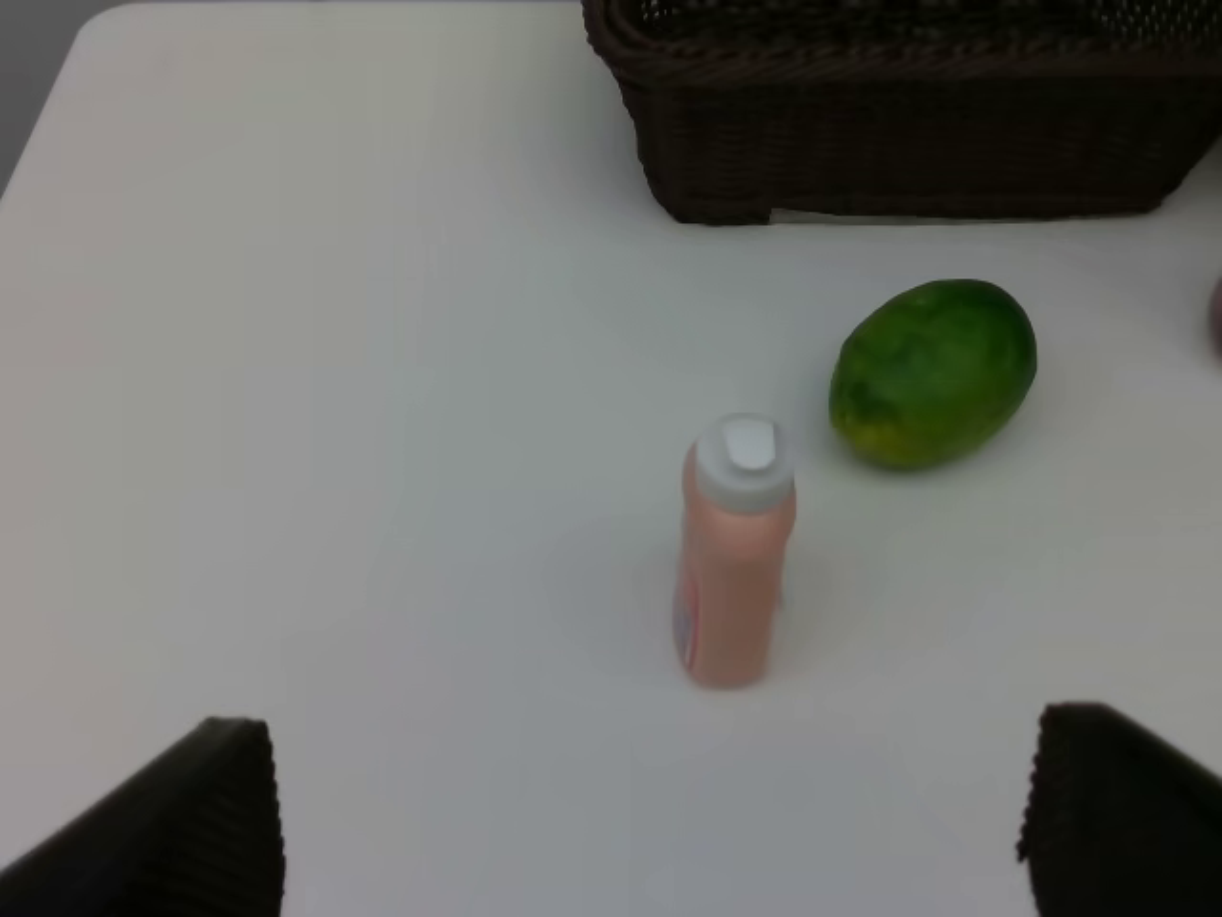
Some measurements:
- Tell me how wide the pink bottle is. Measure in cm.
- The pink bottle is roughly 3.1 cm across.
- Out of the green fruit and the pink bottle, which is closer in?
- Of the green fruit and the pink bottle, the camera is closer to the pink bottle.
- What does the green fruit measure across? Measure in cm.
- The green fruit is approximately 7.9 cm in width.
